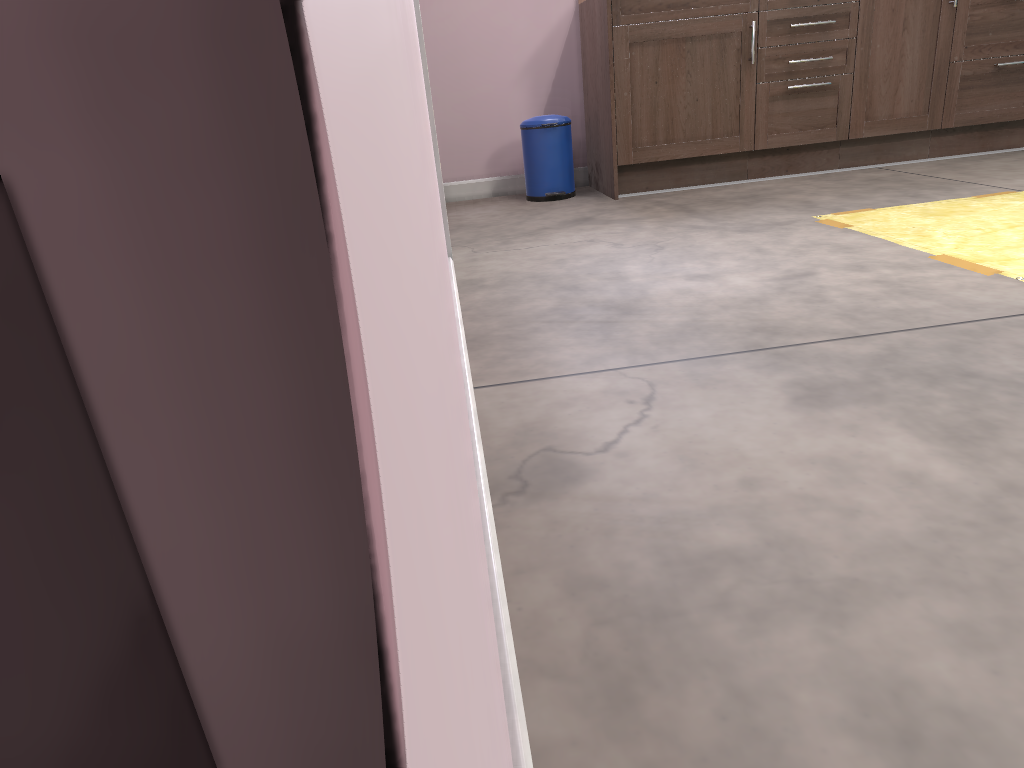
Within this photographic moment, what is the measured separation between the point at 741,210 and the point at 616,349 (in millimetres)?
1557

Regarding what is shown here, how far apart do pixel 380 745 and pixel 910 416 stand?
99.4cm

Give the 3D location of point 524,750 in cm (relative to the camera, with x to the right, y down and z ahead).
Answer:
(0.9, 25.9, 50.0)

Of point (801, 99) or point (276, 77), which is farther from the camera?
point (801, 99)

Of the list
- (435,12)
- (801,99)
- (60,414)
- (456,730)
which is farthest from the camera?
(435,12)

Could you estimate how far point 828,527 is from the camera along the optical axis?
85.7cm

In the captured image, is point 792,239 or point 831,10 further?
point 831,10

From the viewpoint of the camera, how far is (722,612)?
2.435ft

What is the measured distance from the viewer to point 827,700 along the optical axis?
2.061ft

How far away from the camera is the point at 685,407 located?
1.200 m

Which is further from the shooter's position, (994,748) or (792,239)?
(792,239)

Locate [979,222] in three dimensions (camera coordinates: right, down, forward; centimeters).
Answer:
(145.0, -50.1, 218.9)

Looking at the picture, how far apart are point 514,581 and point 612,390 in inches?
21.70

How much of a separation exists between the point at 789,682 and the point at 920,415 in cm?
62.4

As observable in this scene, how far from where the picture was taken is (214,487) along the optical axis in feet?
1.062

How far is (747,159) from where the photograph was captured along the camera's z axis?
3.340 m

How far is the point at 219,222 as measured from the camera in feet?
0.921

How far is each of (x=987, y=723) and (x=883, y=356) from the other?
851mm

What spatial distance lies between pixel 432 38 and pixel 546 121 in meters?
0.742

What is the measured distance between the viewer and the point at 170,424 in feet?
1.017

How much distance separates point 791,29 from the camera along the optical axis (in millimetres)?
3092

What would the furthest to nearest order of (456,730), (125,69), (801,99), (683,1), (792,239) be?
(801,99) > (683,1) > (792,239) > (125,69) > (456,730)

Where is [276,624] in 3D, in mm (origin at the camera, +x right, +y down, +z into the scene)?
(-119, 121, 356)
